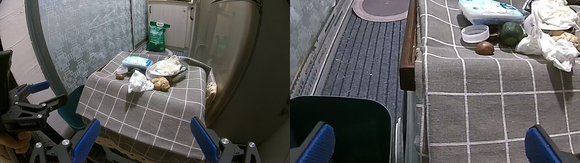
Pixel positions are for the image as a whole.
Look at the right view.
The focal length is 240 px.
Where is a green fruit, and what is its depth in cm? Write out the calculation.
Pixel: (512, 33)
Edges: (510, 47), (513, 22)
Span in pixels = √((513 - 510)² + (47 - 22)²) = 25 px
True span ≈ 2.8 cm
Distance = focal length × true span / span in pixels = 240 × 2.8 / 25 = 26.9 cm
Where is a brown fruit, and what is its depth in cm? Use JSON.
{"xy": [485, 48], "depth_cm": 24.2}
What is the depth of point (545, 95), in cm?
19.7
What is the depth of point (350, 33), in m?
1.055
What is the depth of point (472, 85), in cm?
19.8
